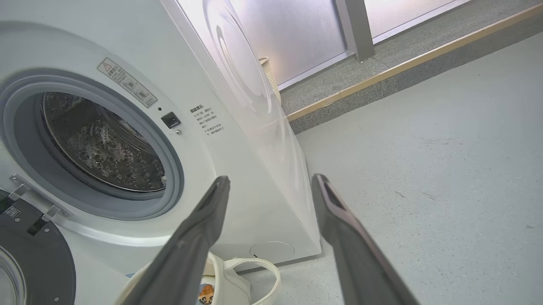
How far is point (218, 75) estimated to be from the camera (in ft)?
1.01

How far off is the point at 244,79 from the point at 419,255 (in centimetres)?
53.9

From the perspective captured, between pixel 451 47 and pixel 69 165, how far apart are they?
1.36 metres

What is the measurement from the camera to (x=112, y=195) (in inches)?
19.98

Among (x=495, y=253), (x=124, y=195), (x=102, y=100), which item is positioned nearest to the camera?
(x=102, y=100)

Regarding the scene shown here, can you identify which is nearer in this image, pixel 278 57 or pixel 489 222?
pixel 489 222

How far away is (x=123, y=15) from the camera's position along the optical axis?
0.774ft

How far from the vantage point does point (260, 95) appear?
50.8 centimetres

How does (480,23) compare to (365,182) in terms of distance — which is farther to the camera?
(480,23)

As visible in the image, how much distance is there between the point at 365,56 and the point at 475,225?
36.16 inches

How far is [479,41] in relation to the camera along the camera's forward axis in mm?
813

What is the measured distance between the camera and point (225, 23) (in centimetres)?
43.5

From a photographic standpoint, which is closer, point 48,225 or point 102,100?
point 102,100

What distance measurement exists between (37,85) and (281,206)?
0.44 m

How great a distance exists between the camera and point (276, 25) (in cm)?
112.8

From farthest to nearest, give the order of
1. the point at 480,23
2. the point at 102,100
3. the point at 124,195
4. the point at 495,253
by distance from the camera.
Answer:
1. the point at 480,23
2. the point at 124,195
3. the point at 495,253
4. the point at 102,100

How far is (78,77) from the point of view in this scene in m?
0.29

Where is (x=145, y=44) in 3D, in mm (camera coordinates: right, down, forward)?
(-153, -133, 254)

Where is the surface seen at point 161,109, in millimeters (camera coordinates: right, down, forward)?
(-167, -65, 324)

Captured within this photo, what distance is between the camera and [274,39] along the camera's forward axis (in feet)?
3.83

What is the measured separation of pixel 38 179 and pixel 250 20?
3.617 feet

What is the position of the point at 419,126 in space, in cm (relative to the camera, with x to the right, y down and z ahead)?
(53.8, -9.2, 73.7)

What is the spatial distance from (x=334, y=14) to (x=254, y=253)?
1217 millimetres
